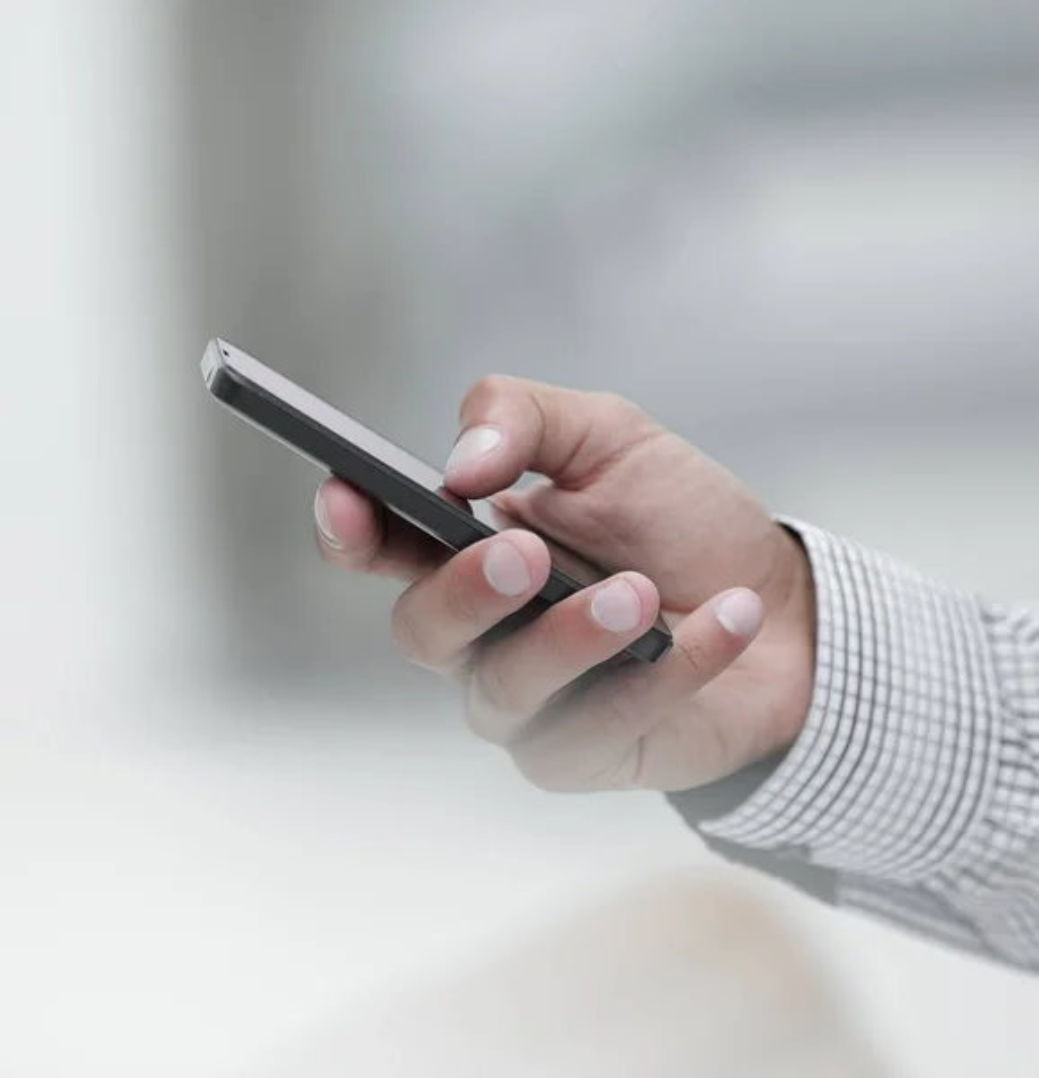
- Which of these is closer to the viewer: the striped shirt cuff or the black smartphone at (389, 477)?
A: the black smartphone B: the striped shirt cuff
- A
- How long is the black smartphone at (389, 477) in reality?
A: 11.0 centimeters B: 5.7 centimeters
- A
